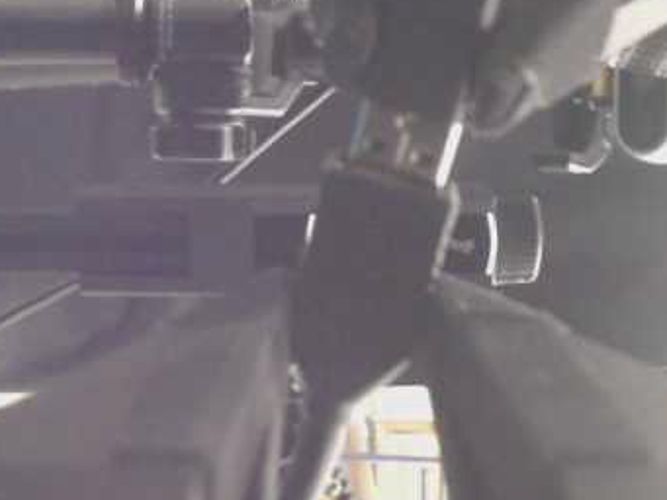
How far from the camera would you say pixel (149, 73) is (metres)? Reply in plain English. In this image, the depth of pixel (149, 73) is roughly 0.459 metres.
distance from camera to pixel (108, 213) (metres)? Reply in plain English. The estimated depth of pixel (108, 213) from the camera is 0.412 metres.
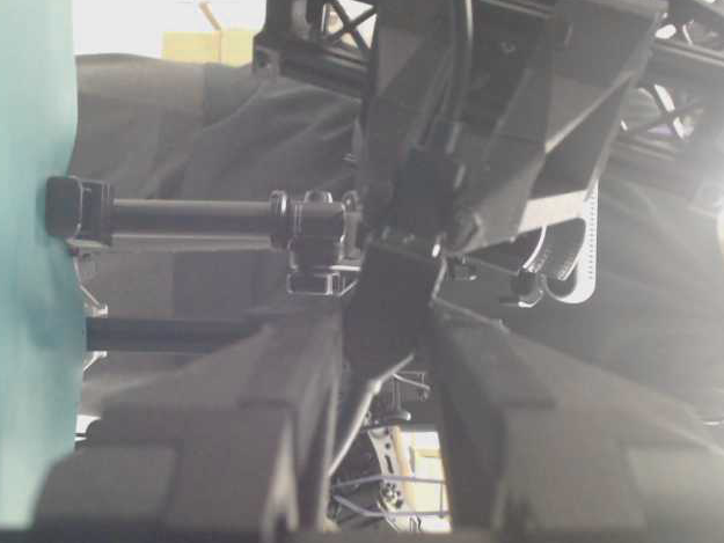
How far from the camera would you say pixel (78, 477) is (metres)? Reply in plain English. In this image, the depth of pixel (78, 477) is roughly 0.069 metres.
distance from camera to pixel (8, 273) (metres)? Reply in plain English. The estimated depth of pixel (8, 273) from the camera is 0.362 metres.
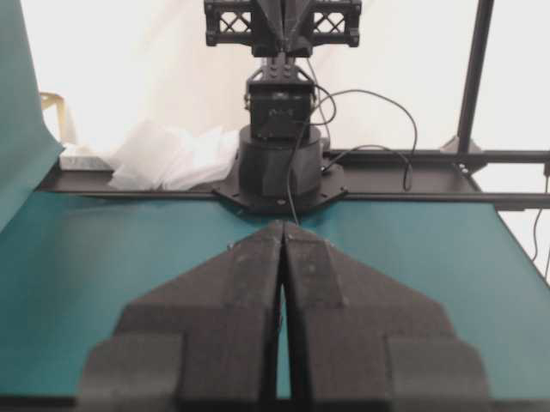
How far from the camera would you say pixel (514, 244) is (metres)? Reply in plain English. In this image, the depth of pixel (514, 244) is roughly 0.640 metres.
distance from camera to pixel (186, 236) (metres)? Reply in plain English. The estimated depth of pixel (186, 236) from the camera is 0.659 metres.
